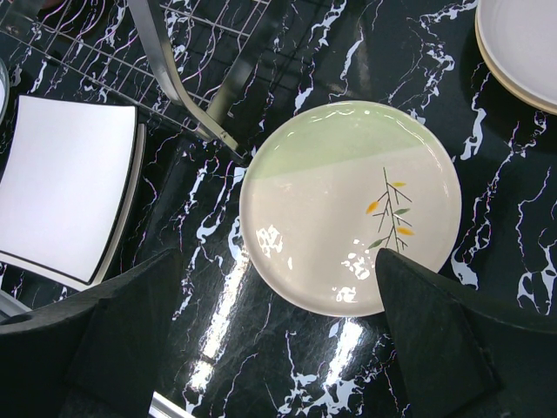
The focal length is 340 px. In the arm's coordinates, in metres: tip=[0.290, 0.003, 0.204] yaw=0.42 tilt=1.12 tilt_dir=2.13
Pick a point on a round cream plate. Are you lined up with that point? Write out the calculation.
Round cream plate: pixel (351, 180)
Where the gripper would land if it went straight down: (335, 275)
Offset right in the image ≈ 0.019 m
Offset up in the image ≈ 0.092 m
Image right, in the arm's axes = (cos(yaw), sin(yaw)) = (cos(0.42), sin(0.42)) = (0.913, 0.408)
Image up, in the arm's axes = (-sin(yaw), cos(yaw)) = (-0.408, 0.913)
Move = offset right * image right + offset up * image up = 0.019 * (0.913, 0.408) + 0.092 * (-0.408, 0.913) = (-0.020, 0.092) m
Goal = tip + move = (0.290, 0.003) + (-0.020, 0.092) = (0.270, 0.095) m
Length of the move = sqrt((-0.020)^2 + 0.092^2) = 0.094 m
Lined up (within 0.02 m)? 0.094 >= 0.02, so no
